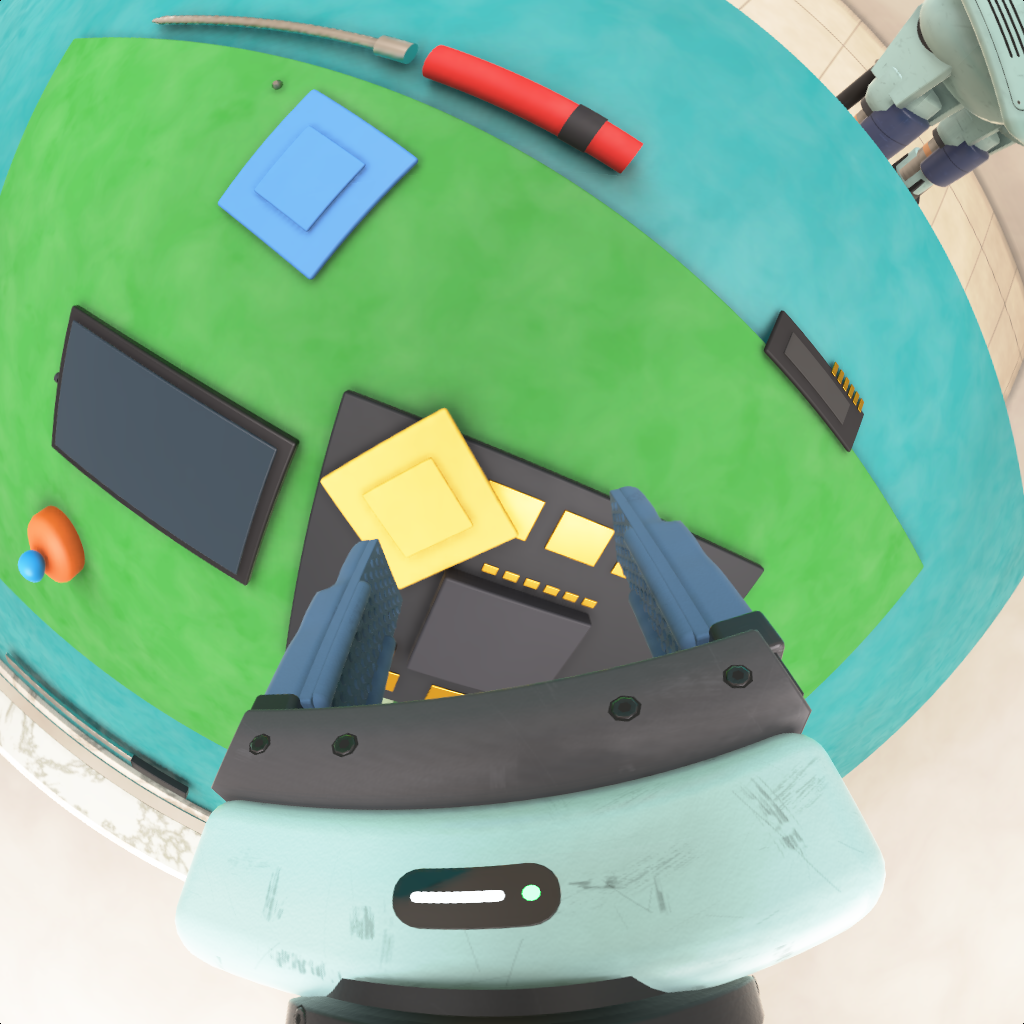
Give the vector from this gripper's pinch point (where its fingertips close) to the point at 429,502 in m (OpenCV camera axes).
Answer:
(-0.040, -0.018, 0.080)

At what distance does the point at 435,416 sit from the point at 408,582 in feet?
0.344

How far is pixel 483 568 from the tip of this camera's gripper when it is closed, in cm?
11.2

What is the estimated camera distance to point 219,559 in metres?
0.252

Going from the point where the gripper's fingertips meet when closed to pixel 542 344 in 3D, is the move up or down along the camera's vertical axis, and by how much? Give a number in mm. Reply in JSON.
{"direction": "up", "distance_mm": 100}

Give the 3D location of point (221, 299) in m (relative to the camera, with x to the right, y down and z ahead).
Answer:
(-0.167, -0.122, 0.191)

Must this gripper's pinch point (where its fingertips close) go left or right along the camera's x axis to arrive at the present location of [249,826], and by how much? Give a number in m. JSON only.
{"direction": "left", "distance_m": 0.034}

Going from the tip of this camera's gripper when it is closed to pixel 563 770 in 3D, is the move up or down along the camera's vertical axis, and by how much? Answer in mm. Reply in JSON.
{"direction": "down", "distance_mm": 20}

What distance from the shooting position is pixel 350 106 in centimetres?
14.9

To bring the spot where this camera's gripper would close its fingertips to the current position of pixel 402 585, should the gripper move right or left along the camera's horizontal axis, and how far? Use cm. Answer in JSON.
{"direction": "left", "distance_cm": 6.3}

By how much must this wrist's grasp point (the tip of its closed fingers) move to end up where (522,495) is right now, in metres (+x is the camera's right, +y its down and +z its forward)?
(0.010, -0.022, 0.089)

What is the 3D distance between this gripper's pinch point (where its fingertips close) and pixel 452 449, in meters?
0.087

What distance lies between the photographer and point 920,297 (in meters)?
0.201

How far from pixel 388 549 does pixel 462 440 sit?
8.0cm

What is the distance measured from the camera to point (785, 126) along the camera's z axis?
15.7cm

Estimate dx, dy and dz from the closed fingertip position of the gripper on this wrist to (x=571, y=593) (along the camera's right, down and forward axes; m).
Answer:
(0.042, 0.039, 0.121)

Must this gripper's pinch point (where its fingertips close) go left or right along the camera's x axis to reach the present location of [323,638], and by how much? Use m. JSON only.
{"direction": "left", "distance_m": 0.044}

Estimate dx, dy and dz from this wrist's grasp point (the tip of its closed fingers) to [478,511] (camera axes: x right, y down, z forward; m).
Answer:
(-0.014, -0.013, 0.086)

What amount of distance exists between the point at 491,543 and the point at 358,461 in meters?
0.088

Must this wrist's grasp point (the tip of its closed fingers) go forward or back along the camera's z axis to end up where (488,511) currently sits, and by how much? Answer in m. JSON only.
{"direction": "forward", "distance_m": 0.086}
